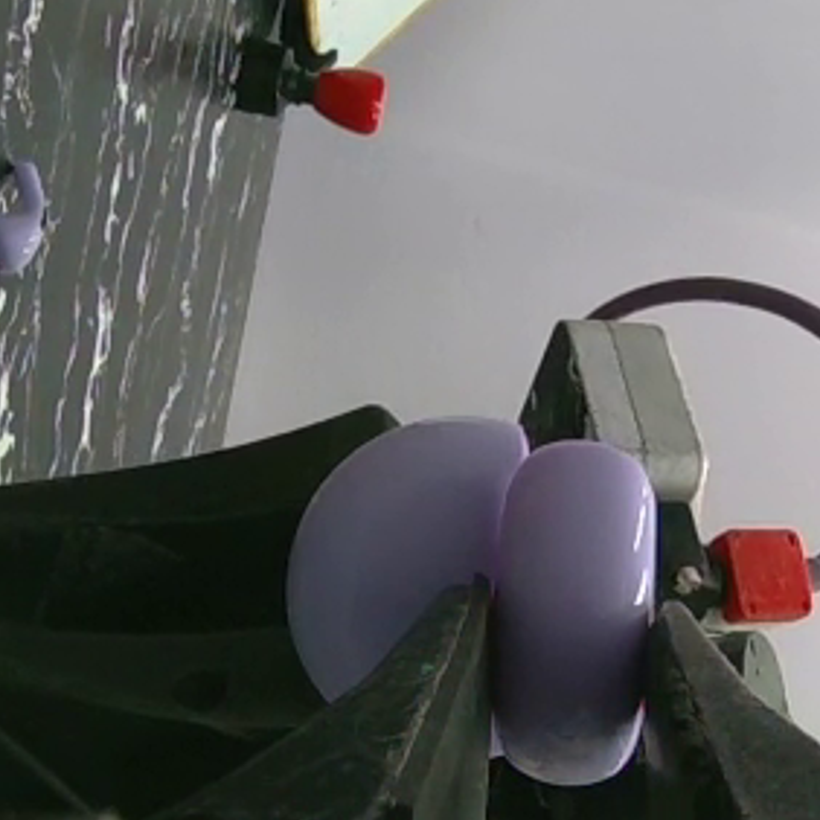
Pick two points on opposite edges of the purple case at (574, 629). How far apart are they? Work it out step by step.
True size ≈ 4.4 cm
Opposite edges: (574, 440), (574, 786)
Size in pixels = 786 - 440 = 346 px
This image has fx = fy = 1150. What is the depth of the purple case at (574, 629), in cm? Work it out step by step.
Distance from the camera = focal length × true size / size in pixels = 1150 × 4.4 / 346 = 14.6 cm
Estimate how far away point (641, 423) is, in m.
0.22
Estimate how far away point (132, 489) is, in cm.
22.5
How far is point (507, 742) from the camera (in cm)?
14.2
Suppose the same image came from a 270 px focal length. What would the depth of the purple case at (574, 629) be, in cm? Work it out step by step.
Distance from the camera = focal length × true size / size in pixels = 270 × 4.4 / 346 = 3.4 cm
